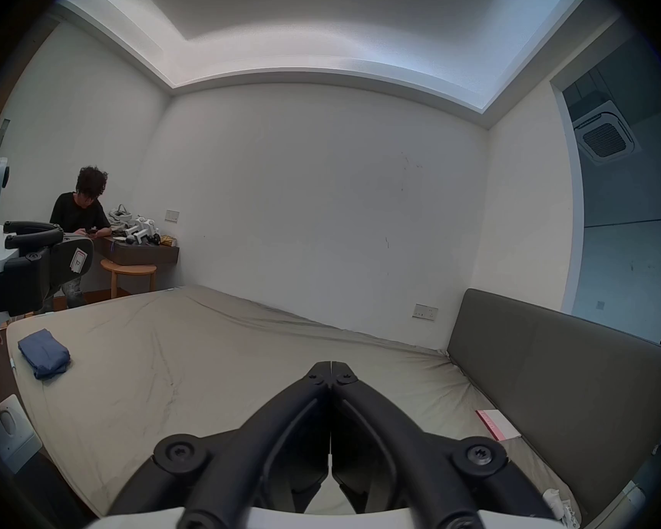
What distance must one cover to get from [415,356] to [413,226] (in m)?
0.86

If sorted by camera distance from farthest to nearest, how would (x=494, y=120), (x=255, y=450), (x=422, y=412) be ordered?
(x=494, y=120)
(x=422, y=412)
(x=255, y=450)

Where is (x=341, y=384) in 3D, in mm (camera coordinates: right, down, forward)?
(5, 51, 83)

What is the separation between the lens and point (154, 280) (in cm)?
127.5

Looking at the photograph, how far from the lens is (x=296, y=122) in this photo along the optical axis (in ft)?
4.79

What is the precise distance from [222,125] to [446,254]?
2.11m

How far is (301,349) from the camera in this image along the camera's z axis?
3.325ft

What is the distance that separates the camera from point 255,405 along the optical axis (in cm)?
53.9

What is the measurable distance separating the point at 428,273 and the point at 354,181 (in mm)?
817

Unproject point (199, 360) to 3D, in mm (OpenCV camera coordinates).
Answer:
(-491, 351, 663)

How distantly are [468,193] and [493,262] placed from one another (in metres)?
0.56

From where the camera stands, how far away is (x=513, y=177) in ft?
3.33

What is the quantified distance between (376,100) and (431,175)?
75.9cm

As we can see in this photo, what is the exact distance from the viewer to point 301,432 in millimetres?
63

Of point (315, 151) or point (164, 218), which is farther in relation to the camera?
point (164, 218)

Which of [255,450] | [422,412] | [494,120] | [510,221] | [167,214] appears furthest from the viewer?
[167,214]

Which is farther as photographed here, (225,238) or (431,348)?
(225,238)

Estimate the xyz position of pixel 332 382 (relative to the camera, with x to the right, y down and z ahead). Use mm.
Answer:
(1, 51, 86)

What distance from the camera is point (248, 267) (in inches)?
59.58

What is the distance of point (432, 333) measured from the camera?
1399mm

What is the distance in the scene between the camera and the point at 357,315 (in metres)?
1.45

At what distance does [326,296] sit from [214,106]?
6.640 feet
